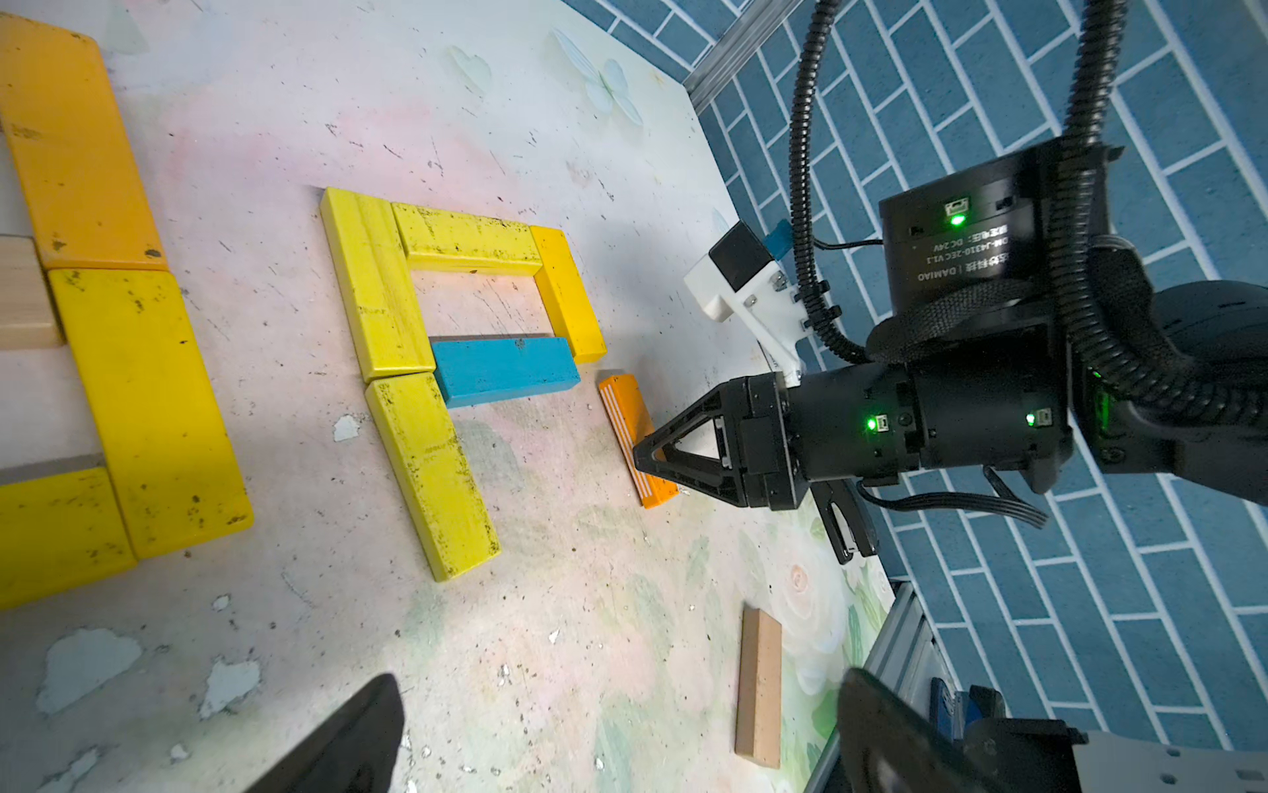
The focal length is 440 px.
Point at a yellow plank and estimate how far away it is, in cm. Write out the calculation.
Location: (129, 334)
Edges: (110, 270), (196, 542)
Apparent size = √((196 − 110)² + (542 − 270)²) = 285 px
Actual size ≈ 9.1 cm
Depth = focal length × actual size / apparent size = 440 × 9.1 / 285 = 14.0 cm
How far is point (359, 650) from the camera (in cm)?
17.4
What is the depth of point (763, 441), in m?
0.224
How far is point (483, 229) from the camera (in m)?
0.268
